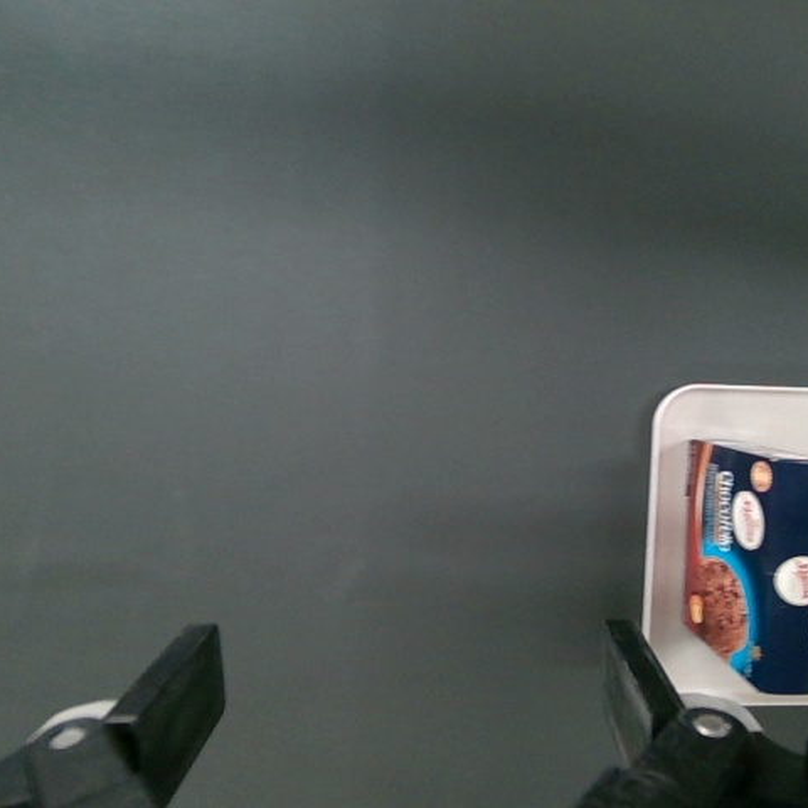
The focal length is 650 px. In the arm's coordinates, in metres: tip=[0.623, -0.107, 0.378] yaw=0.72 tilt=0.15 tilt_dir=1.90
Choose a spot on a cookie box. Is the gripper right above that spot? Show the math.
Cookie box: pixel (760, 563)
Spot straight below the gripper: (412, 465)
Gap right in the picture ≈ 0.225 m
Gap up in the picture ≈ -0.056 m
Picture right, in the arm's axes = (cos(yaw), sin(yaw)) = (cos(0.72), sin(0.72)) = (0.752, 0.659)
Picture up, in the arm's axes = (-sin(yaw), cos(yaw)) = (-0.659, 0.752)
Move = gap right * picture right + gap up * picture up = 0.225 * (0.752, 0.659) + (-0.056) * (-0.659, 0.752) = (0.206, 0.106) m
Target = tip + move = (0.623, -0.107) + (0.206, 0.106) = (0.829, -0.001) m
Length of the move = sqrt(0.206^2 + 0.106^2) = 0.232 m
Lined up (within 0.02 m)? 0.232 >= 0.02, so no
